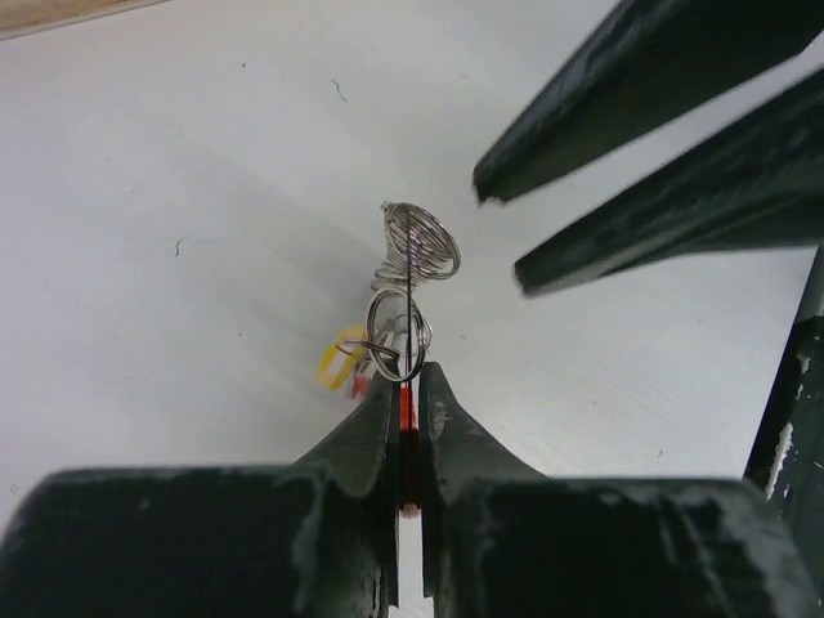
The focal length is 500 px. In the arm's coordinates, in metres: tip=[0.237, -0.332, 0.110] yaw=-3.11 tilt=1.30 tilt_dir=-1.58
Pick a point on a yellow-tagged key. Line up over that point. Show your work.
Yellow-tagged key: at (341, 357)
Spot straight below the gripper: (386, 430)
Gap right in the image: about -0.022 m
Gap up in the image: about 0.035 m
Image right, in the arm's axes = (cos(yaw), sin(yaw)) = (cos(-3.11), sin(-3.11)) = (-1.000, -0.032)
Image up, in the arm's axes = (-sin(yaw), cos(yaw)) = (0.032, -1.000)
Move = gap right * image right + gap up * image up = -0.022 * (-1.000, -0.032) + 0.035 * (0.032, -1.000) = (0.023, -0.034) m
New position = tip + move = (0.237, -0.332) + (0.023, -0.034) = (0.260, -0.366) m
Distance to move = sqrt(0.023^2 + (-0.034)^2) = 0.041 m
Lined up already (within 0.02 m)? 0.041 >= 0.02, so no
